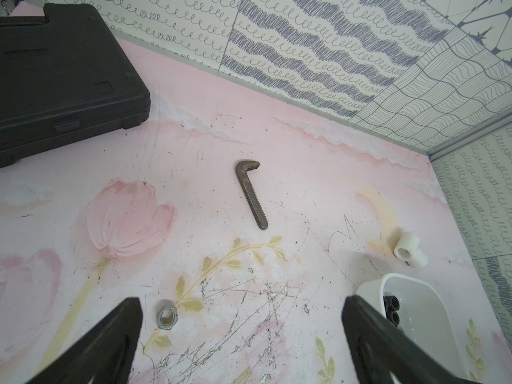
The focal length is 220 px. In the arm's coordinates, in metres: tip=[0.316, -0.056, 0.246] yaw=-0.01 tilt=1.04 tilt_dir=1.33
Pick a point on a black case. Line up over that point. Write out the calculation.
Black case: pixel (40, 82)
Going straight down, the gripper lands at: (177, 318)
Gap right in the image ≈ -0.228 m
Gap up in the image ≈ 0.260 m
Image right, in the arm's axes = (cos(yaw), sin(yaw)) = (cos(-0.01), sin(-0.01)) = (1.000, -0.010)
Image up, in the arm's axes = (-sin(yaw), cos(yaw)) = (0.010, 1.000)
Move = gap right × image right + gap up × image up = -0.228 × (1.000, -0.010) + 0.260 × (0.010, 1.000) = (-0.225, 0.262) m
New position = tip + move = (0.316, -0.056) + (-0.225, 0.262) = (0.091, 0.206) m
Distance to move = √((-0.225)² + 0.262²) = 0.345 m
Lined up already (within 0.02 m)? 0.345 ≥ 0.02, so no
